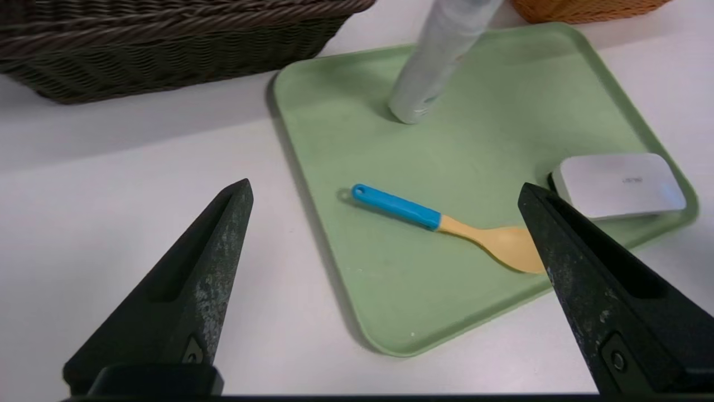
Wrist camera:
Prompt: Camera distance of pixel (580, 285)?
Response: roughly 3.5 inches

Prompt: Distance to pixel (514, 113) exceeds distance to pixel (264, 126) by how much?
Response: roughly 2.4 inches

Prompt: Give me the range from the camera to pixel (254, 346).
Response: roughly 9.8 inches

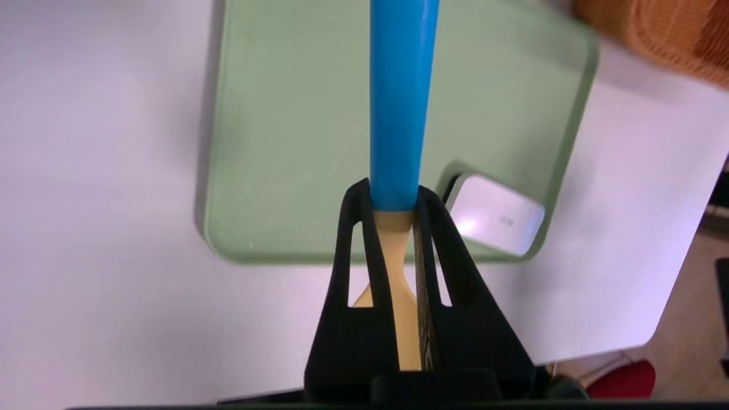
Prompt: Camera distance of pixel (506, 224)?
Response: roughly 14.9 inches

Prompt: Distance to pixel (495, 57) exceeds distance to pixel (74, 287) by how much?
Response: roughly 3.8 inches

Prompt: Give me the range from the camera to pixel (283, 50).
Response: roughly 10.8 inches

